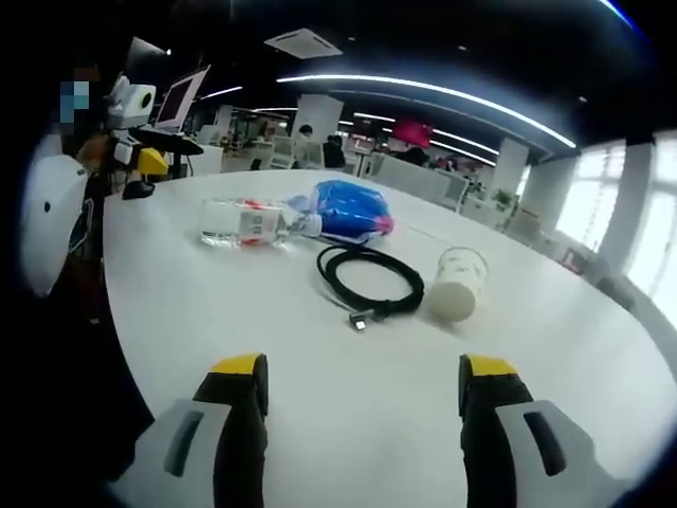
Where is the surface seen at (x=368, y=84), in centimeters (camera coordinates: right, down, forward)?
(22.6, -344.9, 345.7)

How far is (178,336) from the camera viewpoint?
0.135m

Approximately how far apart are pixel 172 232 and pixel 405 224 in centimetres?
52.5

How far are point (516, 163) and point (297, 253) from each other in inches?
196.78

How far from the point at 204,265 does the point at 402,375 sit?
24.9 centimetres

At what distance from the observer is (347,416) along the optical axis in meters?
0.127

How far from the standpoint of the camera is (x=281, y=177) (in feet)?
2.541

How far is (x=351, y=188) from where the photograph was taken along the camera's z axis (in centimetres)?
38.2

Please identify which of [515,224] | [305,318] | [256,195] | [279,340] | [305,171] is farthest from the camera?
[515,224]

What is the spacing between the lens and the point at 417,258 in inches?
15.62

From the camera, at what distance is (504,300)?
0.340 m

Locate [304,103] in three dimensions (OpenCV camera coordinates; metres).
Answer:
(-1.144, -3.324, 3.875)

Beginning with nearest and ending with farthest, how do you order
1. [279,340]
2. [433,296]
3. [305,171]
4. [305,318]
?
1. [279,340]
2. [305,318]
3. [433,296]
4. [305,171]

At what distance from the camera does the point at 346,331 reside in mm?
203

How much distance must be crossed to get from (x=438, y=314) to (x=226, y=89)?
5910 millimetres

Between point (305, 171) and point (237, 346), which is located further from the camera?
point (305, 171)

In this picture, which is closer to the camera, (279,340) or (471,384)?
(471,384)

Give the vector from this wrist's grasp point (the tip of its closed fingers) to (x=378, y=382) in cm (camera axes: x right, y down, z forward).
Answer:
(0.6, 4.5, 3.2)

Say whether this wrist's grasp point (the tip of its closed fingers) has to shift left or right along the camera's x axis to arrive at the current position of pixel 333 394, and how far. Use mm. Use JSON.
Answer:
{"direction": "left", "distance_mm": 29}

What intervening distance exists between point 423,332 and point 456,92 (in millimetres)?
4333

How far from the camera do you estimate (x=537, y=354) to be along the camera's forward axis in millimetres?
219

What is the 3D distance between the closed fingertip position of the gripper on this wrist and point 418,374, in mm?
80

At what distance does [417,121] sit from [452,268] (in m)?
4.768

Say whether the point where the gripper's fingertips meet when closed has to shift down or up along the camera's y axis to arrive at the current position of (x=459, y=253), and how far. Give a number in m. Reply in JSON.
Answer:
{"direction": "up", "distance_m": 0.060}

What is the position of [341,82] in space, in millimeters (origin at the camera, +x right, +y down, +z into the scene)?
(-330, -3601, 3534)

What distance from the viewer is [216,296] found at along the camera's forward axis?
0.627 ft

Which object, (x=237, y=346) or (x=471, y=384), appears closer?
(x=471, y=384)
